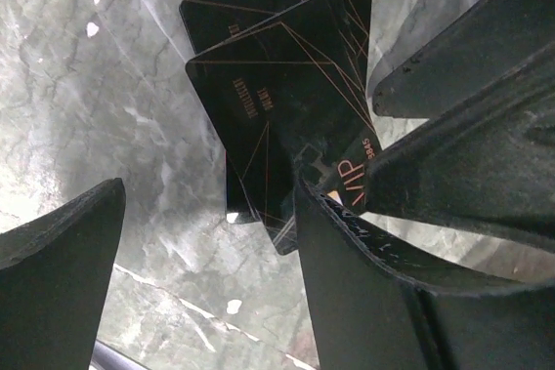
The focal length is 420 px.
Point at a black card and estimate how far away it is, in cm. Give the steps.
Position in the image: (283, 103)
Endpoints: (253, 27), (329, 191)
Apparent span = sqrt((329 - 253)^2 + (191 - 27)^2) = 181 px
Real span ≈ 6.9 cm
Depth = focal length * real span / apparent span = 420 * 6.9 / 181 = 16.0 cm
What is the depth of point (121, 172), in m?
0.15
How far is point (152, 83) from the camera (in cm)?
14.5
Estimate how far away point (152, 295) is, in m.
0.17
